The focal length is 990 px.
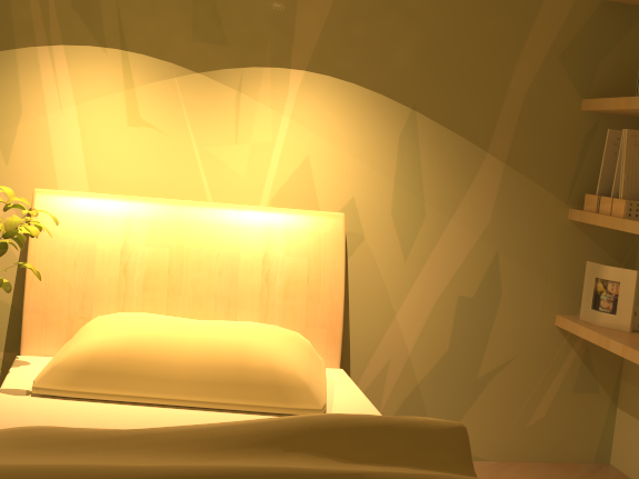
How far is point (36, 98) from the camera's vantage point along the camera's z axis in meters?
3.23

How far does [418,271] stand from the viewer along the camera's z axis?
3.53m

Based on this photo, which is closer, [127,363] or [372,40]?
[127,363]

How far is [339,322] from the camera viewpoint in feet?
10.8

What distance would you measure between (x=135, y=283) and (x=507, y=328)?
53.9 inches

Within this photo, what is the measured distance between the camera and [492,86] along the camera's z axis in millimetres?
3504

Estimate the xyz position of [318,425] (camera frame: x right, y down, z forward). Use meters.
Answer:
(0.00, 0.42, 2.22)

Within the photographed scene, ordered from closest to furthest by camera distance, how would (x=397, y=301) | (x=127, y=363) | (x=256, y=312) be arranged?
(x=127, y=363) → (x=256, y=312) → (x=397, y=301)

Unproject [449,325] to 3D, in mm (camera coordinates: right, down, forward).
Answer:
(475, 313, 3574)

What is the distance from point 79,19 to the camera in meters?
3.23

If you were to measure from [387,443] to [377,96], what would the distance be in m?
1.55

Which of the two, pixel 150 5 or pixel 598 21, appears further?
pixel 598 21

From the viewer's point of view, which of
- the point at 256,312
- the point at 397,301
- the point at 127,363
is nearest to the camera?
the point at 127,363

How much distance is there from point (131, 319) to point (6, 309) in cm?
60

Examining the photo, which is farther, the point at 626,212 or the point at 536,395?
the point at 536,395

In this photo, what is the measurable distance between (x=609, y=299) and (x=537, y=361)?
386 millimetres

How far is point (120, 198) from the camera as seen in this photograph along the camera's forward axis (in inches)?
128

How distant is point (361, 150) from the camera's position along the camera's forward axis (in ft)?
11.3

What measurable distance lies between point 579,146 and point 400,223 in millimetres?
732

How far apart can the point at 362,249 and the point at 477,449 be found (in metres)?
0.89

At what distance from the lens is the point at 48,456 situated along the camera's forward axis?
2079 mm

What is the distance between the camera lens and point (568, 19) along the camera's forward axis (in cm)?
353

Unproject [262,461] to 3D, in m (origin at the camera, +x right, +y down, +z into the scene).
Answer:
(-0.12, 0.49, 2.15)
